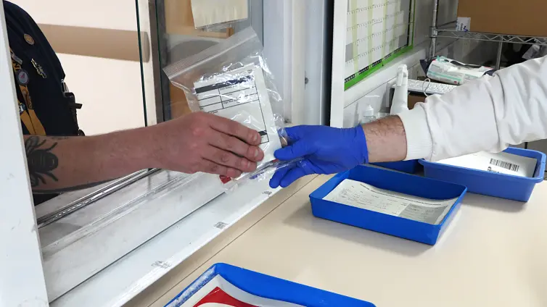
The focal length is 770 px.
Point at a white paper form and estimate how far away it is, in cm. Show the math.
Pixel: (389, 202)
Endpoints: (328, 193), (447, 212)
Span in the image = √((447 - 328)² + (212 - 193)²) = 121 px
Physical span ≈ 23.8 cm
Distance from the camera = focal length · physical span / span in the image = 770 · 23.8 / 121 = 151.5 cm
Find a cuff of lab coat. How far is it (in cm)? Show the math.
Pixel: (417, 134)
Endpoints: (415, 106), (421, 158)
Span in the image = √((421 - 415)² + (158 - 106)²) = 52 px
Physical span ≈ 9.7 cm
Distance from the camera = focal length · physical span / span in the image = 770 · 9.7 / 52 = 143.6 cm
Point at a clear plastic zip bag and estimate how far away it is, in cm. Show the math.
Pixel: (235, 91)
Endpoints: (206, 49), (274, 159)
Span in the image = √((274 - 206)² + (159 - 49)²) = 129 px
Physical span ≈ 21.5 cm
Distance from the camera = focal length · physical span / span in the image = 770 · 21.5 / 129 = 128.3 cm
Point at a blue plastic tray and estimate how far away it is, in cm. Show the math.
Pixel: (387, 219)
Endpoints: (310, 198), (459, 206)
Span in the image = √((459 - 310)² + (206 - 198)²) = 149 px
Physical span ≈ 28.3 cm
Distance from the camera = focal length · physical span / span in the image = 770 · 28.3 / 149 = 146.2 cm
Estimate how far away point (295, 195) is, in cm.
157.4
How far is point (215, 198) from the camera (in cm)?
142.1
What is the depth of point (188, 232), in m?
1.311
